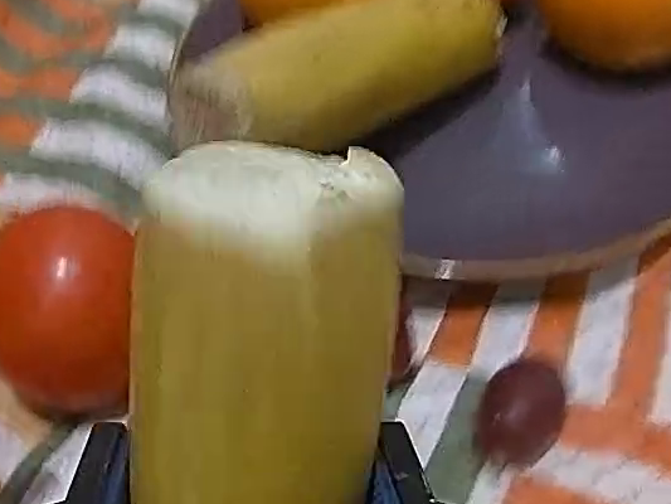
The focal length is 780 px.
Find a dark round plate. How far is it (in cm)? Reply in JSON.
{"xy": [553, 166], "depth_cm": 21.2}
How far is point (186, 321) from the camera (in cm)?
9.4
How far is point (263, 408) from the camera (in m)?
0.091
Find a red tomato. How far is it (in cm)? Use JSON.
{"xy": [49, 308], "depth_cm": 17.0}
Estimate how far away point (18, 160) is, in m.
0.258
